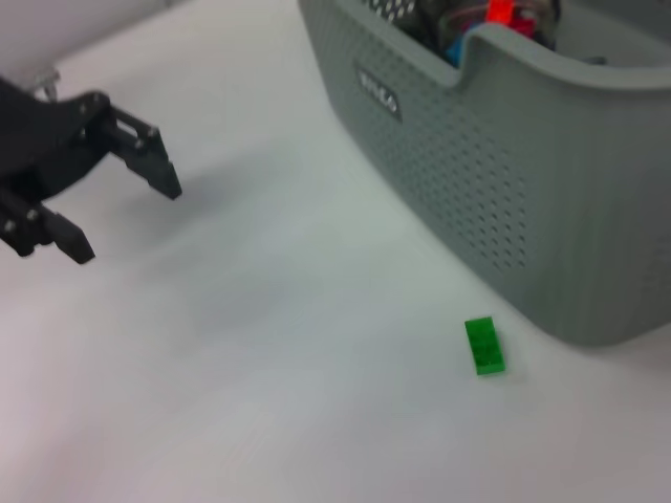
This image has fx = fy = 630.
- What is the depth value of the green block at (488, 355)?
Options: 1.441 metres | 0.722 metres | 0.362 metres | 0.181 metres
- 0.362 metres
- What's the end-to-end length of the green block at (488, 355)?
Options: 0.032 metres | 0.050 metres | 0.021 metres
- 0.032 metres
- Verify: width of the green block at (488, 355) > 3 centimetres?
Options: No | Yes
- No
